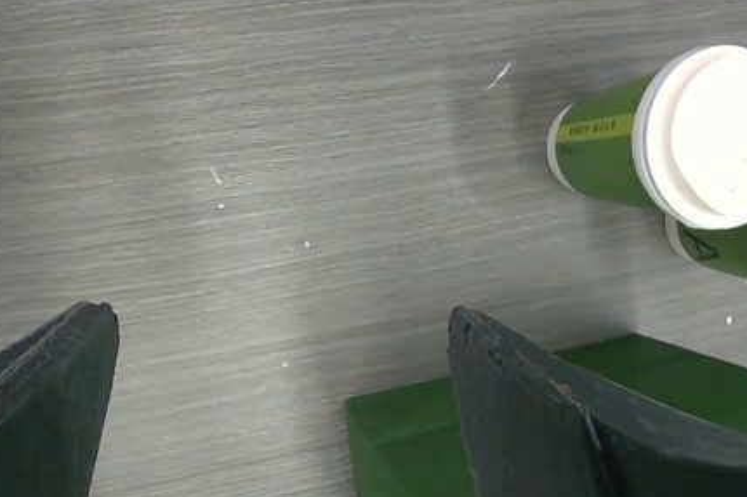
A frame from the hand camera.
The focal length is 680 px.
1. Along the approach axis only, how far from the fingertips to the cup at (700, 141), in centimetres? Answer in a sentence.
The cup at (700, 141) lies ahead of the gripper tips, along the gripper axis, by 15.3 centimetres.
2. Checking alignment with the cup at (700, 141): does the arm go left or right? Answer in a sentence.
With respect to the fingers, the cup at (700, 141) is located on the right.
